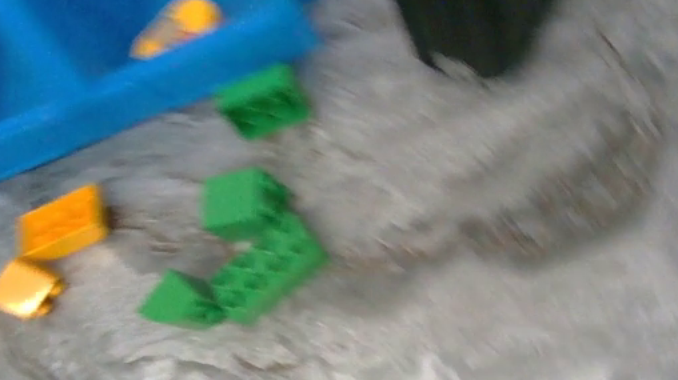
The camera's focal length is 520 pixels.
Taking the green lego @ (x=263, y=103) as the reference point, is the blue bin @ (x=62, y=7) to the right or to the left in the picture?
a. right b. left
b. left
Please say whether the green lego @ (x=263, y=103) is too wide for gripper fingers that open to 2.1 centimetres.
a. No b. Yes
b. Yes
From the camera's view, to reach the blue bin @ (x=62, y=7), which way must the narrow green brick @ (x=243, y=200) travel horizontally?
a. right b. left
b. left
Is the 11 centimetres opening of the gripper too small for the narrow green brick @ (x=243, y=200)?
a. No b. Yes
a. No
